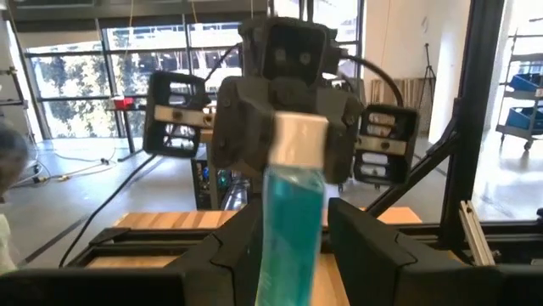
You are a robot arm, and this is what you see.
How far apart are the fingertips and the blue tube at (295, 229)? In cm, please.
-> 1.3 cm
